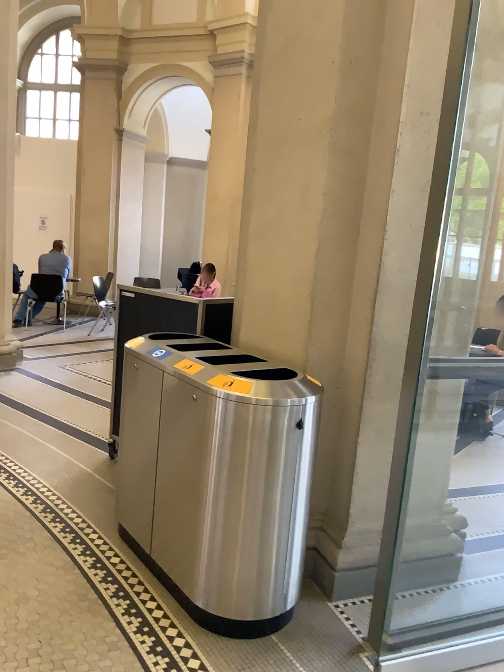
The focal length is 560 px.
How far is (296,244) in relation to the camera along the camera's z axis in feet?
8.48

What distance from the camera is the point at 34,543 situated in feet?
8.89

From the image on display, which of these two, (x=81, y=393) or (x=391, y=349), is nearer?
(x=391, y=349)

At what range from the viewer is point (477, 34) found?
2.25 meters

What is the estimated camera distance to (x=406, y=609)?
8.04ft

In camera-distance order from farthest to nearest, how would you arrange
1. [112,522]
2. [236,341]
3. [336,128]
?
[236,341], [112,522], [336,128]

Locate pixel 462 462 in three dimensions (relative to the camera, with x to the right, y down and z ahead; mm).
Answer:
(1600, 980, 4277)

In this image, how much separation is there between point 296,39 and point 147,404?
178cm

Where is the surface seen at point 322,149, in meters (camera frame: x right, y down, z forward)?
(0.30, -0.80, 2.42)

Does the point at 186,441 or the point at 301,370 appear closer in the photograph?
the point at 186,441

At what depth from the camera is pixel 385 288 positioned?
7.86 feet

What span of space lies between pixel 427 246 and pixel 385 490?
109 centimetres

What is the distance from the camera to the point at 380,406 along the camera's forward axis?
8.13 feet

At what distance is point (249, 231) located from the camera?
112 inches

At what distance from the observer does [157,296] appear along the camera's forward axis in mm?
3432

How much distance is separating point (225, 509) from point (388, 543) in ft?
2.06

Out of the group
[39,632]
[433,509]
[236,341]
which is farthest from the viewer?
[236,341]

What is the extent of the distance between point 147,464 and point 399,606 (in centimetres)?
129

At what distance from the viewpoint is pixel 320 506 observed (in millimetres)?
2740

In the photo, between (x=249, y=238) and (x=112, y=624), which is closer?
(x=112, y=624)

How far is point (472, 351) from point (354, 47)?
1376 mm

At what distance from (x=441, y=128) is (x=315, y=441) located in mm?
1481

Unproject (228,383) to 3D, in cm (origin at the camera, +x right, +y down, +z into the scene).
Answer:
(-9, 19, 213)
